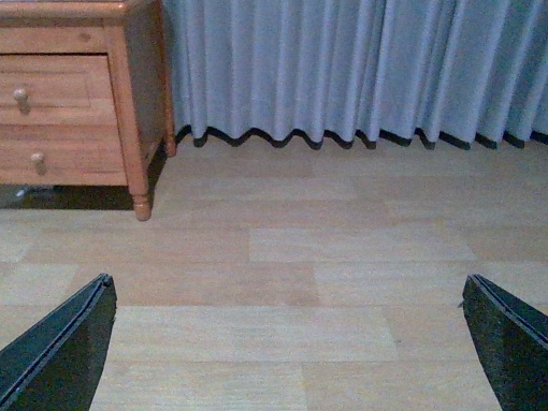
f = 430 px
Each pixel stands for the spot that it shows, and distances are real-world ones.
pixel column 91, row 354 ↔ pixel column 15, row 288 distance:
0.907 m
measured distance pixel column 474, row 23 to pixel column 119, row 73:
0.966 m
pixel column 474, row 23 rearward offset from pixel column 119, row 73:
0.363 m
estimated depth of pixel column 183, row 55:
1.240 m
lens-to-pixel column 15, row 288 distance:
0.840 m
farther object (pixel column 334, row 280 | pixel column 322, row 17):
pixel column 322, row 17
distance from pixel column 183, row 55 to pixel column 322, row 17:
0.415 m
